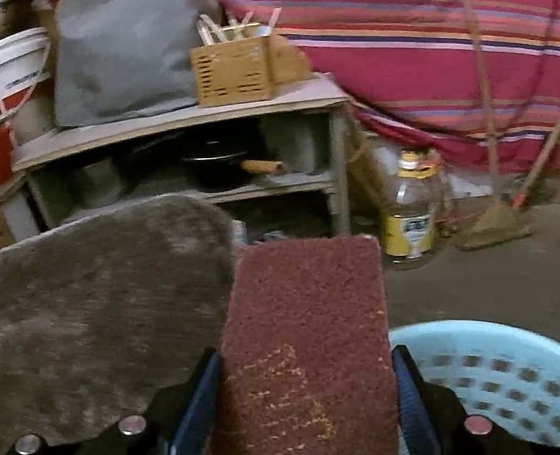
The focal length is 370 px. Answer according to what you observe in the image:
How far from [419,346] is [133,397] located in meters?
0.202

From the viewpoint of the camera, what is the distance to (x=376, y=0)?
36.65 inches

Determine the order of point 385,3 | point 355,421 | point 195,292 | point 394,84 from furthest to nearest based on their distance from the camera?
point 394,84, point 385,3, point 195,292, point 355,421

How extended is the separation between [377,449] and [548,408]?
0.221m

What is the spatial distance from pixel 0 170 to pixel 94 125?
0.936 feet

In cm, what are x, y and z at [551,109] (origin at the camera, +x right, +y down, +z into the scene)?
(101.6, -47.4, 109.5)

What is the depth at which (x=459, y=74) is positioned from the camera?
3.426 feet

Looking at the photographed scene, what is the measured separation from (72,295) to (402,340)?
1.036 ft

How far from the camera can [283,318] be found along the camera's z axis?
0.391 ft

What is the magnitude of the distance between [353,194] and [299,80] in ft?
1.392

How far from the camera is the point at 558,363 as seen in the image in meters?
0.192

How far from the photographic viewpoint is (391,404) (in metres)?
0.093

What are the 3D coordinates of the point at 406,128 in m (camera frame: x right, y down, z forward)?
(0.410, -0.333, 1.150)

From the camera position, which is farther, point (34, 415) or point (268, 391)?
point (34, 415)

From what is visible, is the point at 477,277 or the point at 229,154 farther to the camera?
the point at 477,277

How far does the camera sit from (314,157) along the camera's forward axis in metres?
0.813

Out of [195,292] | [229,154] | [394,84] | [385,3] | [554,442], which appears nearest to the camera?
[554,442]

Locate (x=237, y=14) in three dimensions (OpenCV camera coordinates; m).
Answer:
(-0.127, -0.609, 0.937)

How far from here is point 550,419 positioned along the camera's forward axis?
199 mm

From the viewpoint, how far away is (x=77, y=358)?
0.264m

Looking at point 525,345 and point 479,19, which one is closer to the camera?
point 525,345

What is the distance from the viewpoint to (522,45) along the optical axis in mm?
979

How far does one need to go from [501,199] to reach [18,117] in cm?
159.9
